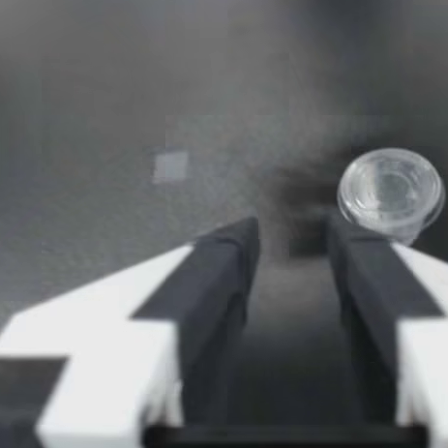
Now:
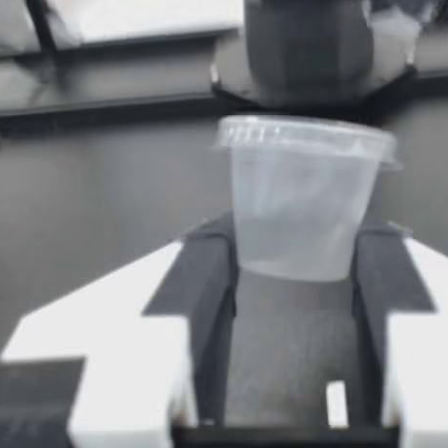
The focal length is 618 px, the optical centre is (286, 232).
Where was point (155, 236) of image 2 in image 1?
[158, 20]
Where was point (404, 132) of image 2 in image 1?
out of view
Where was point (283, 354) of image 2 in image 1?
[306, 135]
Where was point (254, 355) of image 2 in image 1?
[276, 138]
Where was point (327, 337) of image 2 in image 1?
[351, 114]
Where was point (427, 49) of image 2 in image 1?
out of view
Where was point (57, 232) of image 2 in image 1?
[52, 24]
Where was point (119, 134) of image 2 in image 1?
out of view
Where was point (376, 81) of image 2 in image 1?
out of view
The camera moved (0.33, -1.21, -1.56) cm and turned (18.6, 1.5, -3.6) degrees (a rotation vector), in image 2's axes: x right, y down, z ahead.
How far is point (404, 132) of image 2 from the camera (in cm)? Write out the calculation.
Match in image 1: out of view, so can't triangulate
Estimated depth ≈ 54.6 cm
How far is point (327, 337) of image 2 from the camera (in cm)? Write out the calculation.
Match in image 1: (351, 114)
Lens distortion: small
With the camera's turn undone = (351, 114) rotated by (-18.6, -1.5, 3.6) degrees = (335, 320)
Disparity in y = 320 − 337 = -17 px
Pixels from centre = 320 − 232 = 88 px
Depth = (focal length × move down − pixels from centre × move ahead) / disparity = (618 × (-1.21) − 88 × (-1.56)) / (-17) = (-747.78 − (-137.28)) / (-17) = -610.5 / (-17) = 35.9 cm
